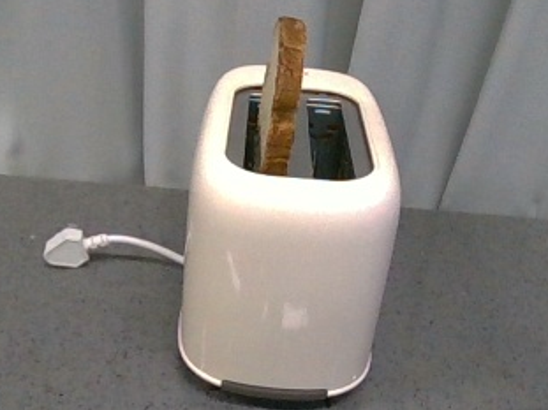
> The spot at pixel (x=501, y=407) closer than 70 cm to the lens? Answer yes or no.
yes
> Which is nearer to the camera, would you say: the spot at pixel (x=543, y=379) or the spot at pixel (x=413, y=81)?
the spot at pixel (x=543, y=379)
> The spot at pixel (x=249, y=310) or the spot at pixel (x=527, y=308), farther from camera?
the spot at pixel (x=527, y=308)
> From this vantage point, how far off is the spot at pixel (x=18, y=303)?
54.2 cm
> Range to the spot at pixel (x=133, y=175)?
73.4 cm
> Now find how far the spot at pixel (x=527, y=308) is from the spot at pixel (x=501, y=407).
13.5 cm
